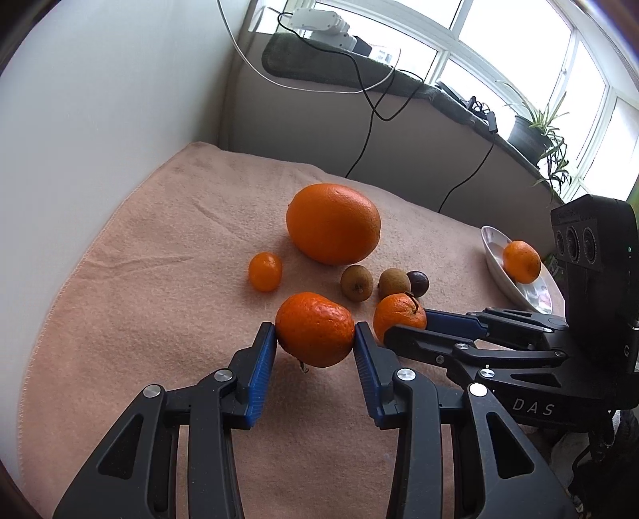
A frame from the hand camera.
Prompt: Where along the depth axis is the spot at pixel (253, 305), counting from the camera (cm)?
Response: 15.6 cm

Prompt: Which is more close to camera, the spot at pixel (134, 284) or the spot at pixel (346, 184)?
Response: the spot at pixel (134, 284)

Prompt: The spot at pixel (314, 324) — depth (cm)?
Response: 10.6 cm

